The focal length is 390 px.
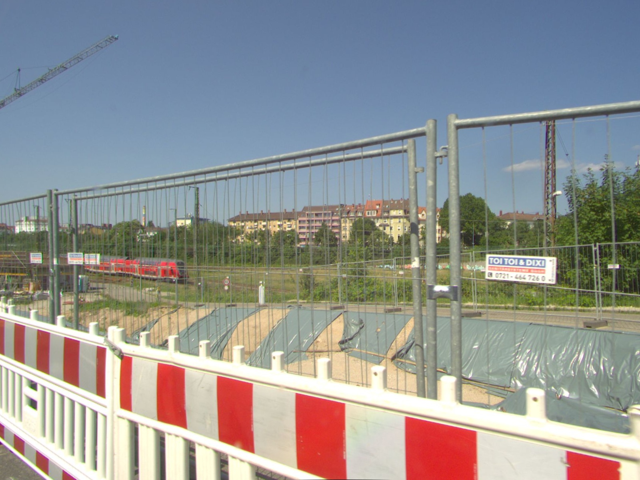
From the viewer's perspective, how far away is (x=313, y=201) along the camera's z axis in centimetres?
193

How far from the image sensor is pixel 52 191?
356 centimetres

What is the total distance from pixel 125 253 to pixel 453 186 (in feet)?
7.97

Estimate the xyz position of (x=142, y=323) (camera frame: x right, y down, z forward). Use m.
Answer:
(-10.92, 4.98, 24.72)

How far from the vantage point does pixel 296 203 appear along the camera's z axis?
2256mm

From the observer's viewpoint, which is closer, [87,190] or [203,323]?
[87,190]

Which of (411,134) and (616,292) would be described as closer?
(411,134)

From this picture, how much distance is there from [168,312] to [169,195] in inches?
958

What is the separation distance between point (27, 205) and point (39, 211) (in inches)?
17.8

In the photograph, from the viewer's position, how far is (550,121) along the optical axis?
1.35 m

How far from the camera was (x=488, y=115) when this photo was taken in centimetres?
134

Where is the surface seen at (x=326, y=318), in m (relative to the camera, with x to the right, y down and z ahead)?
(0.28, 3.07, 15.95)

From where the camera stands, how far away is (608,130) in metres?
1.16

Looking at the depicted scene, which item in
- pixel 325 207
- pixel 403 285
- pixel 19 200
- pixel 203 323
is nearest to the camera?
pixel 325 207

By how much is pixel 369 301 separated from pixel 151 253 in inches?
788

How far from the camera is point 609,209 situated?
44.5 ft

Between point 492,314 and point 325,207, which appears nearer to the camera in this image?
point 325,207

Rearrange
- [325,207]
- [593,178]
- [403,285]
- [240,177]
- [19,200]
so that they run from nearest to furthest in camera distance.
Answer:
1. [325,207]
2. [240,177]
3. [19,200]
4. [593,178]
5. [403,285]

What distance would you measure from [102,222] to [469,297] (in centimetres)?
1749

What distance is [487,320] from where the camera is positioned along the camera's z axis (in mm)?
10997

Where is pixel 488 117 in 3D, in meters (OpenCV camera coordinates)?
(0.56, -0.39, 1.29)

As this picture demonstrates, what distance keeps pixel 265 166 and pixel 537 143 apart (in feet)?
4.22

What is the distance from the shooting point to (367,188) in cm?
179
